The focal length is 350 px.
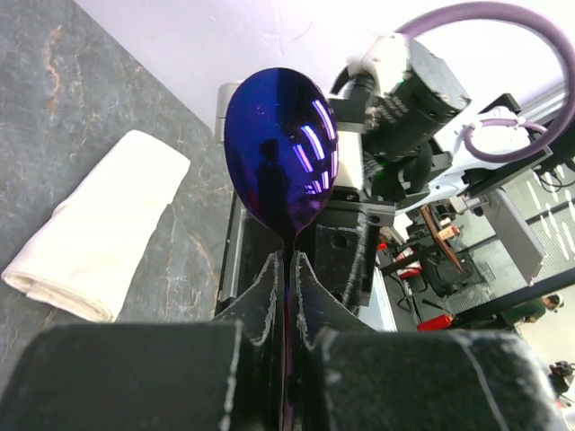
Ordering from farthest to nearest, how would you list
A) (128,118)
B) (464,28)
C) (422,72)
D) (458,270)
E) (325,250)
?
(458,270) → (464,28) → (128,118) → (422,72) → (325,250)

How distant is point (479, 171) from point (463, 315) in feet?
13.781

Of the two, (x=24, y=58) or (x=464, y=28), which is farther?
(x=464, y=28)

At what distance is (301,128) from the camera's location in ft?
0.397

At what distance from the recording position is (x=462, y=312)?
4.080 metres

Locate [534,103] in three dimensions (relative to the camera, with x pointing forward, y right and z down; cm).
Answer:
(71.3, 49.4, -23.2)

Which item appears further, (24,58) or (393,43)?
(24,58)

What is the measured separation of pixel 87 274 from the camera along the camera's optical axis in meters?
0.302

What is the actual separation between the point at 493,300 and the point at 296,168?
4534 millimetres

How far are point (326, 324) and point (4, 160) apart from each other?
0.370 m

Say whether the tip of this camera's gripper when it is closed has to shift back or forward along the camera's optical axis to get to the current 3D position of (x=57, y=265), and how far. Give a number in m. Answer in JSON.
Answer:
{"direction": "forward", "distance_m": 0.136}

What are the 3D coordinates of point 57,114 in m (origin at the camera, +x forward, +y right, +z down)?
(0.394, -0.266, -0.116)

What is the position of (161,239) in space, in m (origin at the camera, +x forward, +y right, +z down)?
(0.427, -0.160, 0.027)

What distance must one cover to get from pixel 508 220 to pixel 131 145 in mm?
840

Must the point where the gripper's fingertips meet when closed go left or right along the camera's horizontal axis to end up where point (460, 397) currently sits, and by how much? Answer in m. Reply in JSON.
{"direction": "right", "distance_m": 0.016}

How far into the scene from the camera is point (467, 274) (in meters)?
3.963

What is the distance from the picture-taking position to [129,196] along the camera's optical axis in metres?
0.390

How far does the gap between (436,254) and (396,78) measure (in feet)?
12.971

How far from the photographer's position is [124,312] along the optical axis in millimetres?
339

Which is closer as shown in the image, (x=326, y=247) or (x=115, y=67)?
(x=326, y=247)

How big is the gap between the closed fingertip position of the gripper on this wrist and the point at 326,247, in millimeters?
32

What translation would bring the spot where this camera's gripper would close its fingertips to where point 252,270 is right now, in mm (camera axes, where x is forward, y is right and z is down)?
(365, -58, 60)

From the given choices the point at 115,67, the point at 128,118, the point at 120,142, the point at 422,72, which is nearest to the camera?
the point at 422,72

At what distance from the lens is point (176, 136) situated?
56.5cm

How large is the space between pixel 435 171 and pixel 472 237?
428.1 cm

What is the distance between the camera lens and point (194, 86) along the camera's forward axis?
2.108 feet

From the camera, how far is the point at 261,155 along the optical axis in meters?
0.121
